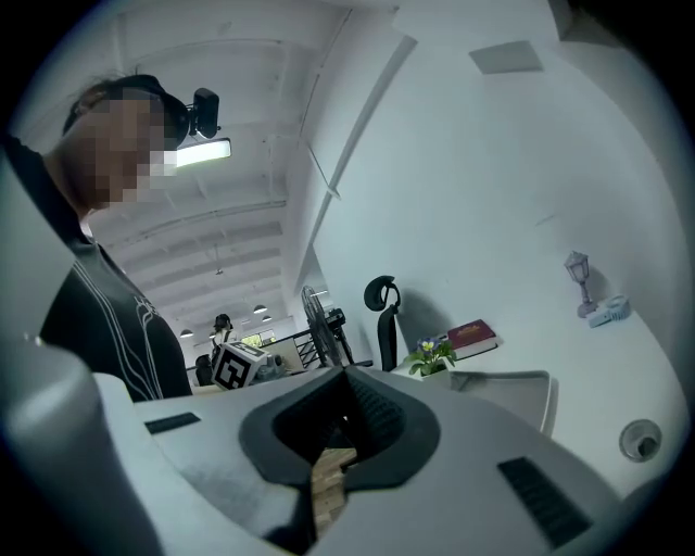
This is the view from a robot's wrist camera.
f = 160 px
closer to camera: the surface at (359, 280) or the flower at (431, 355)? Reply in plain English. The surface at (359, 280) and the flower at (431, 355) differ in depth, and the closer of them is the flower at (431, 355).
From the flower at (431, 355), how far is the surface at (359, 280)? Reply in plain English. Between the flower at (431, 355) and the surface at (359, 280), the distance is 1050 mm.
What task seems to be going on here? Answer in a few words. Handling tabletop objects with a gripper
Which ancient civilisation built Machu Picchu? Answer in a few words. The Inca
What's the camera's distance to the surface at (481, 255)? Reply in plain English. The z-distance from the camera to the surface at (481, 255) is 531 mm.
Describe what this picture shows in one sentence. A fisheye view from a gripper shows a white table with a potted flower, a dark red book, a grey tray and a small lamp-post ornament, while a person wearing a head-mounted device stands at the left.
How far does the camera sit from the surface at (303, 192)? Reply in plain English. The surface at (303, 192) sits 1925 mm from the camera.
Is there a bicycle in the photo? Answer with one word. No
